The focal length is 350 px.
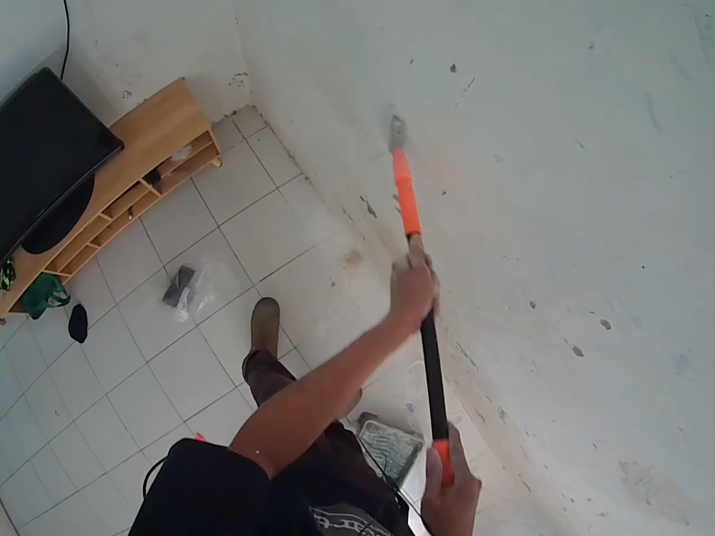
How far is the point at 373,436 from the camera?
129.1 centimetres

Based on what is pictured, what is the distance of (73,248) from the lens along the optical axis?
1057mm

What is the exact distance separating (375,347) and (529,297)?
0.286 metres

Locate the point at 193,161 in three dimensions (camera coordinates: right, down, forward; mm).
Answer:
(-638, -423, 1211)

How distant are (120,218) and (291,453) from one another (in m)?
1.261

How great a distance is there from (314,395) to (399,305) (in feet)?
0.522

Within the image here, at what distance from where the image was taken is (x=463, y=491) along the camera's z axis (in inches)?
13.09

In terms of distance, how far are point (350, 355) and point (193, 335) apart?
1.101 m

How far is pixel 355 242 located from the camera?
1437 millimetres

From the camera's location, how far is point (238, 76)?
1274 millimetres

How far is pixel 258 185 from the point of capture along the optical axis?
1.427m

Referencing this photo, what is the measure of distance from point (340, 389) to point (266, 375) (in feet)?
1.796

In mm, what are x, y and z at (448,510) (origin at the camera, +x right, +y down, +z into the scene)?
(105, 279, 321)

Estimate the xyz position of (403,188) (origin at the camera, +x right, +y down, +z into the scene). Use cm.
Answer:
(7.3, -12.9, 55.0)

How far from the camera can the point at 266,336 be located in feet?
4.150

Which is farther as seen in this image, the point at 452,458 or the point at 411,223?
the point at 411,223

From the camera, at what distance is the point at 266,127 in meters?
1.460

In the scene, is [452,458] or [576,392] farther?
[576,392]

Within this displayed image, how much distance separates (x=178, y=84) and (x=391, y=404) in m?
1.528

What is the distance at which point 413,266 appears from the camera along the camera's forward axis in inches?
18.37
